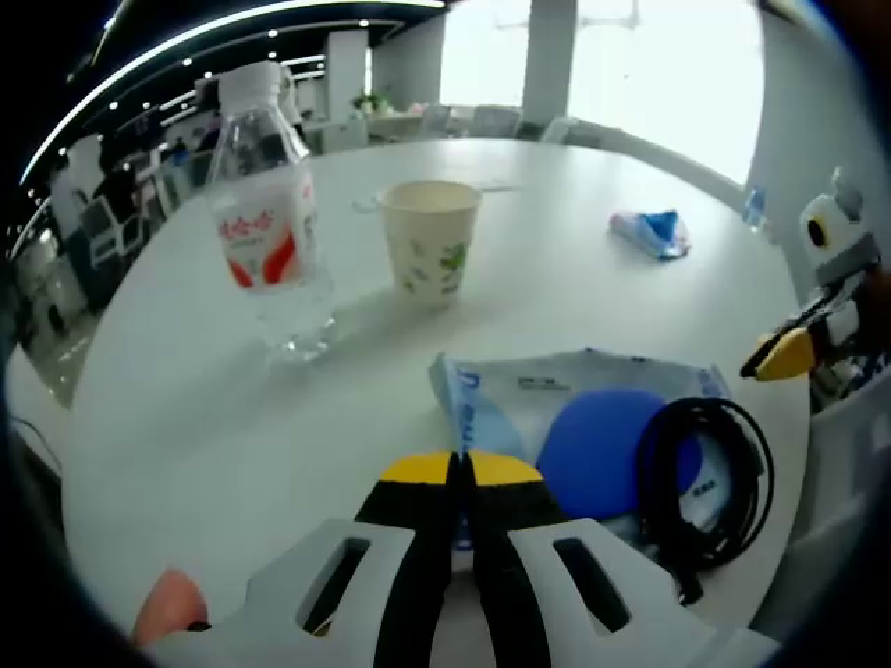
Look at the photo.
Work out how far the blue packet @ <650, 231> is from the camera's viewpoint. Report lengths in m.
0.321 m

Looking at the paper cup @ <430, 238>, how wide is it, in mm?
57 mm

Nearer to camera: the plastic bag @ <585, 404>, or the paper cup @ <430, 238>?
The plastic bag

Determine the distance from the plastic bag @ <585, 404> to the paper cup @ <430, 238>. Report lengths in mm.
131 mm

